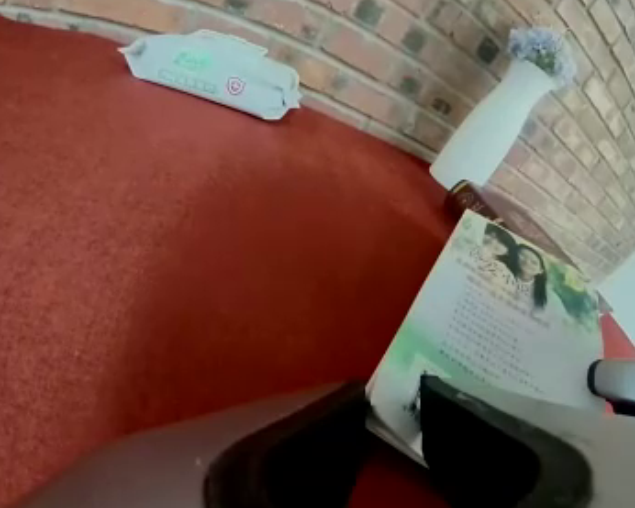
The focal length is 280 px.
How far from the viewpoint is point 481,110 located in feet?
1.12

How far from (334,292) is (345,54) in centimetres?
38.2

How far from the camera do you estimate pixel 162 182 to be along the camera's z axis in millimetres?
168

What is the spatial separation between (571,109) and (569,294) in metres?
0.55

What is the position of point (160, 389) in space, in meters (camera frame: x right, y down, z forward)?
(-0.058, 0.048, 0.092)

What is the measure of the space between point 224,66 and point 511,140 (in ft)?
1.35

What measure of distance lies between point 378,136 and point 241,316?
1.394 feet

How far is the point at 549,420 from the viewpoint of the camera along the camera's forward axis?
0.05 metres

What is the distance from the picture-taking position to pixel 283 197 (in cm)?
20.7

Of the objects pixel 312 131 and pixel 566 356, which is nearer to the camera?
pixel 566 356

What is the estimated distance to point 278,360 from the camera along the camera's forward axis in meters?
0.12

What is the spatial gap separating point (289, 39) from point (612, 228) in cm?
118.3

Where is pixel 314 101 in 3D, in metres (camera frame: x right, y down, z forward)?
(-0.013, -0.241, 0.413)

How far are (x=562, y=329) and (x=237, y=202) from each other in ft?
0.73

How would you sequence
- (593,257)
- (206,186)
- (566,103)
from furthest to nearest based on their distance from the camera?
(593,257), (566,103), (206,186)

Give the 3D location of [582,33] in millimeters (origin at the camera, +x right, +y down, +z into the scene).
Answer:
(470, -431, 278)

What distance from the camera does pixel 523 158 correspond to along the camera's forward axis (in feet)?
1.57

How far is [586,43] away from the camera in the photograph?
0.29m

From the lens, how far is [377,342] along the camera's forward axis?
142mm

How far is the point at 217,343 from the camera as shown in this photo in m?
0.11

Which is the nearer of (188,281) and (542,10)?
(188,281)

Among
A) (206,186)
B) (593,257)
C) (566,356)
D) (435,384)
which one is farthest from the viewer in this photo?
(593,257)

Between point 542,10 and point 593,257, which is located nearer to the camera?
point 542,10
